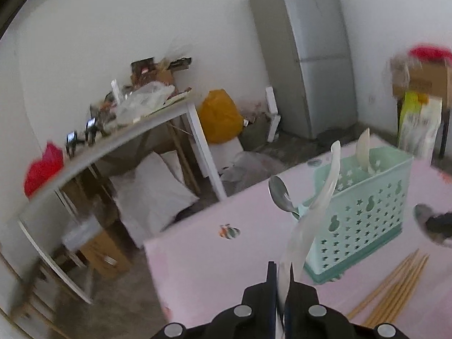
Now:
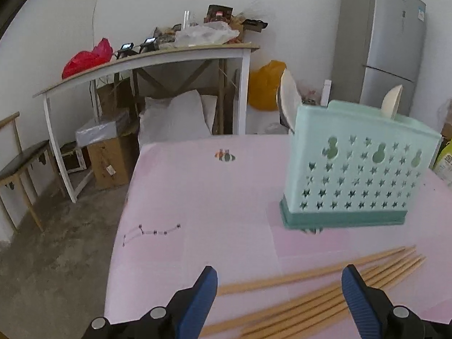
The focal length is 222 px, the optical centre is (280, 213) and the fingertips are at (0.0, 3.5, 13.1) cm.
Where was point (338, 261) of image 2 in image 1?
[365, 295]
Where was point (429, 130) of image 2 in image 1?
[403, 161]
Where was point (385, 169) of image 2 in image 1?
[377, 209]
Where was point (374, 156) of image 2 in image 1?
[367, 208]
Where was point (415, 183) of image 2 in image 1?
[403, 201]
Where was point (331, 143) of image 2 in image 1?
[333, 220]
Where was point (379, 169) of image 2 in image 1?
[373, 212]
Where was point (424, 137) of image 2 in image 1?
[401, 170]
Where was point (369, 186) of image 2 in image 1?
[369, 226]
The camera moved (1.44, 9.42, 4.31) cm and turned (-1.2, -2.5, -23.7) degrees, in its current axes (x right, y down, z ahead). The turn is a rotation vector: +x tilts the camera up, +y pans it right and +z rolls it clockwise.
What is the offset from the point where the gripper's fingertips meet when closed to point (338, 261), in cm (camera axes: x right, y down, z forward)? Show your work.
Same point in image 1: (365, 295)
Lens distortion: too large to triangulate
Depth by eye: about 22.9 cm
Right of the camera: about 6.2 cm
Down from the camera: about 5.1 cm
Offset = (right, down, depth) - fingertips = (6.2, 5.1, 22.9) - (0.0, 3.5, 13.1) = (6.2, 1.6, 9.8) cm
Would closing now pinch that exact spot? no
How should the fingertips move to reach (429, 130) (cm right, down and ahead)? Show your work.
Same point in image 1: (403, 161)
Lens distortion: too large to triangulate
Depth by eye: about 20.3 cm
Right of the camera: about 17.4 cm
Down from the camera: about -9.7 cm
Offset = (right, down, depth) - fingertips = (17.4, -9.7, 20.3) - (0.0, 3.5, 13.1) = (17.4, -13.2, 7.2) cm
Would closing now pinch that exact spot? no
